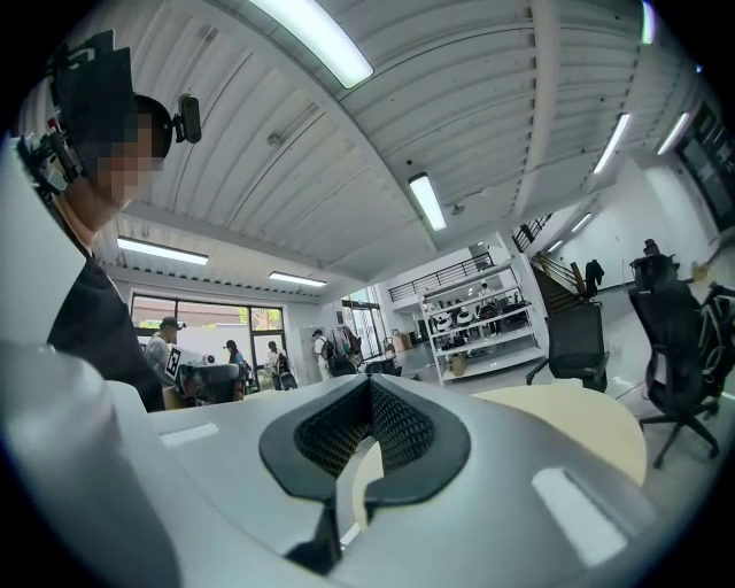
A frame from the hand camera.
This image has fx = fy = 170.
What depth does the camera see the surface at (431,249) at? [m] 3.56 m
What depth does the camera see the surface at (296,292) at? [m] 4.68 m
What depth does the camera see the surface at (428,202) at? [m] 1.78 m
